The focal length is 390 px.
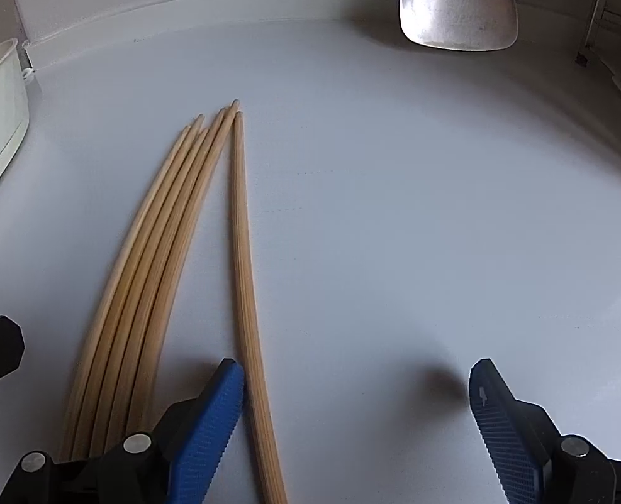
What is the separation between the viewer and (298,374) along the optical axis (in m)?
0.12

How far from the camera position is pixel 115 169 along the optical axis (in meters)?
0.21

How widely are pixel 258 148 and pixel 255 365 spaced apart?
12.1 centimetres

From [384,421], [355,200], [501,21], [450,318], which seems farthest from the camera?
[501,21]

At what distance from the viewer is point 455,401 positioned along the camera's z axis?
0.11m

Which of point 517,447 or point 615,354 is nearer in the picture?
point 517,447

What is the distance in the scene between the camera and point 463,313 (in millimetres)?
132

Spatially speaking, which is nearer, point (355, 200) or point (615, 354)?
point (615, 354)

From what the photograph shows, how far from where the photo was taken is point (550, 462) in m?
0.06

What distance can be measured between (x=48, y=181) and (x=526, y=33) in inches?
16.68

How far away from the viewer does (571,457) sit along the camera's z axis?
2.33 inches

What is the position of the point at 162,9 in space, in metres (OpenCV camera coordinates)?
(-0.169, -0.263, 0.338)

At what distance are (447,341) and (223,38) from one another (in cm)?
33.5

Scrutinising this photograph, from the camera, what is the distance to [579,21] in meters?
0.26

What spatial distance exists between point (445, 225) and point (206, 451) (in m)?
0.13

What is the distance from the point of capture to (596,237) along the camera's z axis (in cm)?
14.8

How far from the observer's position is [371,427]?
0.11 m

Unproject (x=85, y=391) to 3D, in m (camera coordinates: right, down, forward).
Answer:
(-0.086, 0.050, 0.121)

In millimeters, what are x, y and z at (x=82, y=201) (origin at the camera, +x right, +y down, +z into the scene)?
(-132, -30, 193)

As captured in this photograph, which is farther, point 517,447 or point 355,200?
point 355,200

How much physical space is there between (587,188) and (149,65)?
1.165ft

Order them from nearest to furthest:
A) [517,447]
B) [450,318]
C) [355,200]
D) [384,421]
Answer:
1. [517,447]
2. [384,421]
3. [450,318]
4. [355,200]

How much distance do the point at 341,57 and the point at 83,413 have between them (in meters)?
0.28
